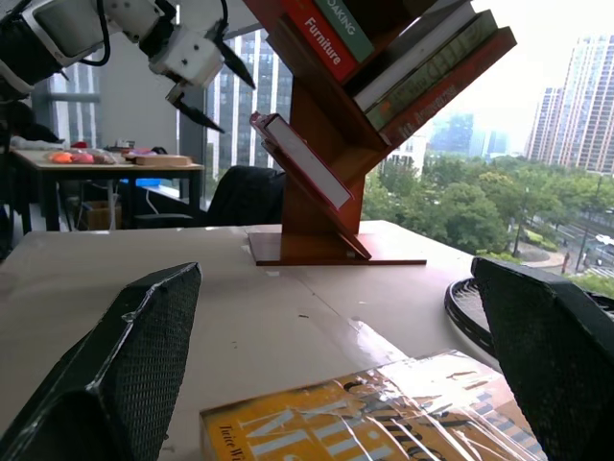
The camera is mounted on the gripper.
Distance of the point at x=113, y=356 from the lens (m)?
Roughly 0.062m from the viewpoint.
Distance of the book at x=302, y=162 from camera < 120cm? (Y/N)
Y
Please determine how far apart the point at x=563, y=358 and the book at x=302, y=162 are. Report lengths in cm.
Somewhere around 47.1cm.
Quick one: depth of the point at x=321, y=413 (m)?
That's 0.234m.
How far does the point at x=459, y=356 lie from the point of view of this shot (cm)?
30.8cm.
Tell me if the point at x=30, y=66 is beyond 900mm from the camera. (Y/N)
N
